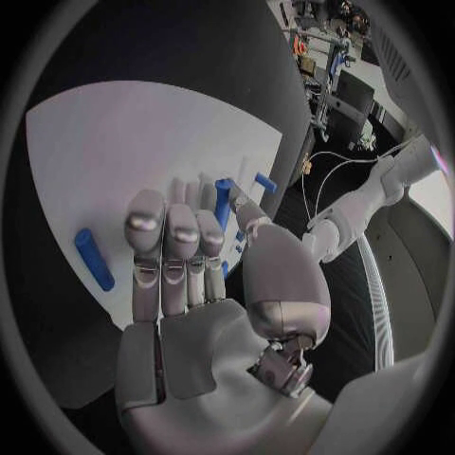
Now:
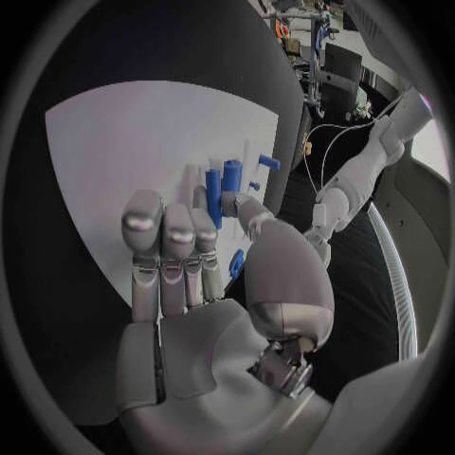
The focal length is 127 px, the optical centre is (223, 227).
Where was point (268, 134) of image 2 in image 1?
[269, 152]
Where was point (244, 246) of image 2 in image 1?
[230, 258]
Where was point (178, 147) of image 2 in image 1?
[166, 159]
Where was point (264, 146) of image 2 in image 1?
[263, 165]
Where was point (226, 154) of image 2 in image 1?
[219, 172]
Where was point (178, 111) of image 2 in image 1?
[170, 119]
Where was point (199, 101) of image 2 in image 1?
[196, 111]
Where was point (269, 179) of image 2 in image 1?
[263, 199]
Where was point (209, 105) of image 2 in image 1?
[207, 116]
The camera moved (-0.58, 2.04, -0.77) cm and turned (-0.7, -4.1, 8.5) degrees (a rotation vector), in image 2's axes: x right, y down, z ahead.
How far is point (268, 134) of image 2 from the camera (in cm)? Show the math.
Match in image 1: (269, 152)
Lens distortion: too large to triangulate
Estimated depth ≈ 24.8 cm
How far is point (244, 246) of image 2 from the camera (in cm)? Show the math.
Match in image 1: (230, 258)
Lens distortion: too large to triangulate
Estimated depth ≈ 38.2 cm
